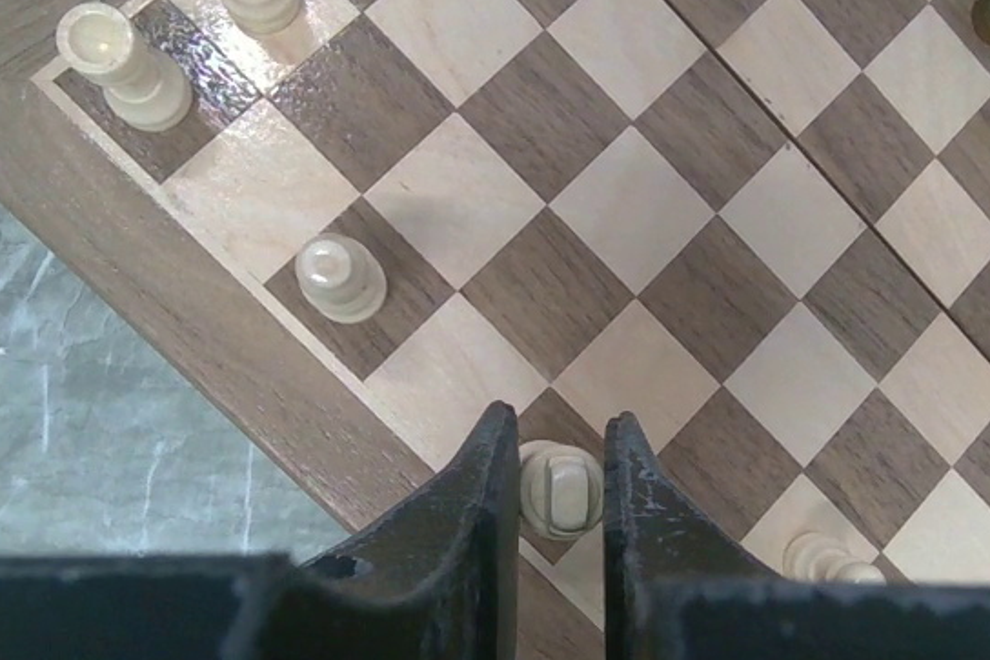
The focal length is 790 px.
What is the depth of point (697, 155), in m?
0.20
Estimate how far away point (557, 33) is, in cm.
19.0
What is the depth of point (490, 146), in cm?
18.5
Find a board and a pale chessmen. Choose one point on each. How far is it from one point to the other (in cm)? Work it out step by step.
Board: at (812, 262), depth ≈ 20.1 cm
Pale chessmen: at (148, 93), depth ≈ 16.0 cm
Offset in the image plane ≈ 15.0 cm
Depth offset = 20.1 - 16.0 = 4.1 cm
Distance = sqrt(offset in the image plane^2 + depth offset^2) = sqrt(15.0^2 + 4.1^2) = 15.6 cm
